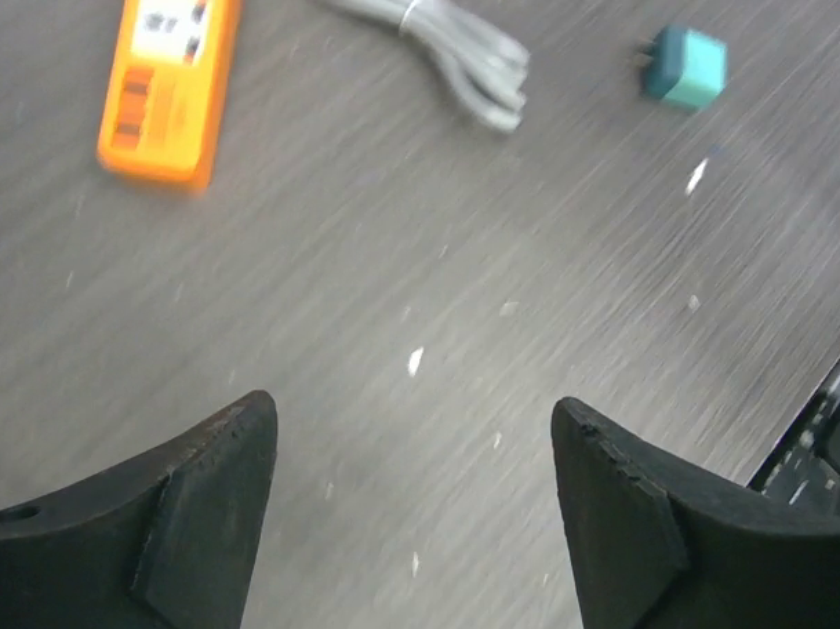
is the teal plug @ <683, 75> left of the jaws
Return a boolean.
false

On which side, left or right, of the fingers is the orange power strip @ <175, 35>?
left

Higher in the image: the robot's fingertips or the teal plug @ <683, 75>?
the teal plug @ <683, 75>

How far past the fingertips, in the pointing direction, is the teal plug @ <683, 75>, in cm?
28.9

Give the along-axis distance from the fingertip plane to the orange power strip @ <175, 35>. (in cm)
22.7

